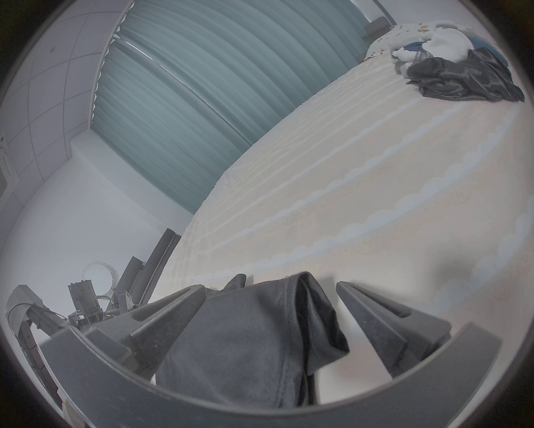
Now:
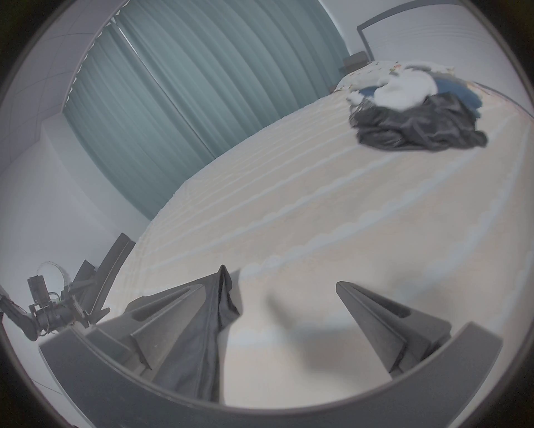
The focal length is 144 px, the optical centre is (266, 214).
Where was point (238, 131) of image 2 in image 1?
[272, 117]
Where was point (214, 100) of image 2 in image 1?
[242, 88]
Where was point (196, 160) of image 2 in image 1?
[233, 151]
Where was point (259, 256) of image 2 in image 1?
[359, 213]
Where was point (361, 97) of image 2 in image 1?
[410, 52]
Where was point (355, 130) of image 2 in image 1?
[413, 85]
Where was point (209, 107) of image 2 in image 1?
[238, 97]
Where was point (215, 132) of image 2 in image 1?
[249, 120]
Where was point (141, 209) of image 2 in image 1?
[184, 205]
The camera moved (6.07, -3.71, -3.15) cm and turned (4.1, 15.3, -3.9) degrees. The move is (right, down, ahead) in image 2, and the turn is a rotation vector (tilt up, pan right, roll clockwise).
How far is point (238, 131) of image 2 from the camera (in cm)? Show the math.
Same point in image 1: (272, 117)
Lens distortion: too large to triangulate
Depth ≈ 128.7 cm
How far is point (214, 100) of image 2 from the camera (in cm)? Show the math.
Same point in image 1: (242, 88)
Lens distortion: too large to triangulate
Depth ≈ 107.4 cm
